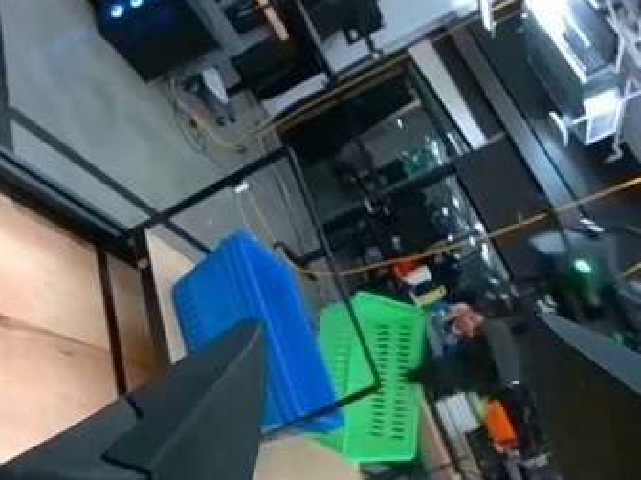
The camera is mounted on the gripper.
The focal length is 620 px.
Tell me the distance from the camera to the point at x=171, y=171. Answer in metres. About 3.51 meters
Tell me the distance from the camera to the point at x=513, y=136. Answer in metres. About 4.66 meters
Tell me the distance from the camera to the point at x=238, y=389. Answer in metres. About 0.08 meters
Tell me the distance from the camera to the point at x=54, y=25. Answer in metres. About 2.91 meters
